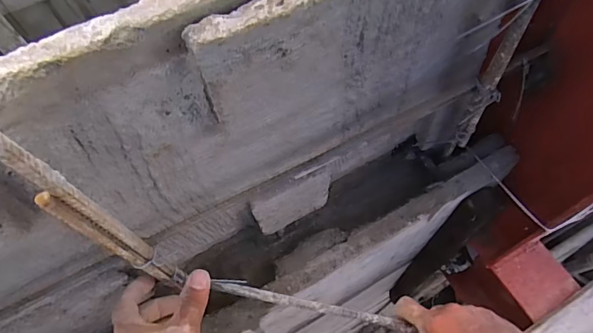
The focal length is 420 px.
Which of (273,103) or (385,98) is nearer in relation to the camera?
(273,103)

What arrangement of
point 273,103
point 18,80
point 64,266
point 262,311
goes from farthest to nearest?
point 262,311 > point 64,266 > point 273,103 > point 18,80

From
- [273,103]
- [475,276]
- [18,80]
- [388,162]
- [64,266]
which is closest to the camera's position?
[18,80]

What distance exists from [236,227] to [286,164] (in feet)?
0.42

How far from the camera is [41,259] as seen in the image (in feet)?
1.17

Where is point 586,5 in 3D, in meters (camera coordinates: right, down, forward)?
(0.279, -0.156, 0.405)

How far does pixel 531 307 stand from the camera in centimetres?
68.2

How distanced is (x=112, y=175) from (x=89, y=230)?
47mm

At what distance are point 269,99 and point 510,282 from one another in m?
0.61

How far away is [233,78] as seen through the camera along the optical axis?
10.03 inches

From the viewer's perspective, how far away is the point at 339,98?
393 millimetres

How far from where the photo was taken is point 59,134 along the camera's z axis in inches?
9.93

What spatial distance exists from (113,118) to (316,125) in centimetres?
19.9

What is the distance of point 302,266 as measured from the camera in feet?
1.71

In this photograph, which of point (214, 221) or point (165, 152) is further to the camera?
point (214, 221)

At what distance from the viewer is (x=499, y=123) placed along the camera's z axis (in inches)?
22.48

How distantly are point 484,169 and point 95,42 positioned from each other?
0.51 meters

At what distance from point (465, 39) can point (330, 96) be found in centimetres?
16.3

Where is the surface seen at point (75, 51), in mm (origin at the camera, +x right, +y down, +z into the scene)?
(-115, -60, 219)

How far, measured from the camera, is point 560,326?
2.038 feet

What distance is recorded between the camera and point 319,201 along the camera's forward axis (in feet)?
1.73

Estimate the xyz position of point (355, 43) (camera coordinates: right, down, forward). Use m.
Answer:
(0.047, -0.097, 0.333)

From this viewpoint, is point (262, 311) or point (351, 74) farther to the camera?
point (262, 311)
